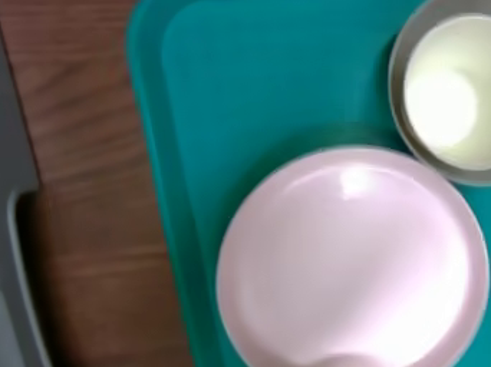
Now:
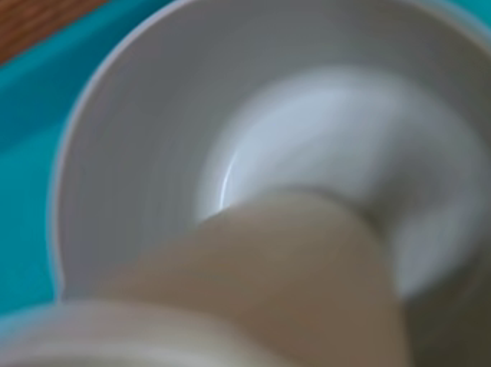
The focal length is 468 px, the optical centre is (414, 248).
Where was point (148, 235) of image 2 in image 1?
[395, 59]
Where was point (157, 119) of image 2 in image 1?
[428, 14]
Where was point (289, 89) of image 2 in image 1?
[463, 26]
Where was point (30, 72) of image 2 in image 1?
out of view
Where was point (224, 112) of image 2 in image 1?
[439, 23]
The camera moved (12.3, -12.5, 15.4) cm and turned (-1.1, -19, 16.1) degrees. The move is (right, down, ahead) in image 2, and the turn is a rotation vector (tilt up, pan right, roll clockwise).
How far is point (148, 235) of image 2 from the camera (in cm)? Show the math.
Same point in image 1: (395, 59)
Lens distortion: small
Without the rotation = (395, 59) rotated by (1.1, 19, -16.1) degrees = (496, 35)
Disparity in x = 496 - 148 = 348 px
Pixels from centre = 496 - 414 = 82 px
Depth = (focal length × move right - pixels from centre × move ahead) / disparity = (468 × 12.3 - 82 × 15.4) / 348 = (5756.4 - 1262.8) / 348 = 4493.6 / 348 = 12.9 cm
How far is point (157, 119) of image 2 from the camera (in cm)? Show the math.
Same point in image 1: (428, 14)
Lens distortion: small
Without the rotation = (428, 14) rotated by (1.1, 19, -16.1) degrees = (517, -25)
Disparity in x = 517 - 157 = 360 px
Pixels from centre = 517 - 414 = 103 px
Depth = (focal length × move right - pixels from centre × move ahead) / disparity = (468 × 12.3 - 103 × 15.4) / 360 = (5756.4 - 1586.2) / 360 = 4170.2 / 360 = 11.6 cm
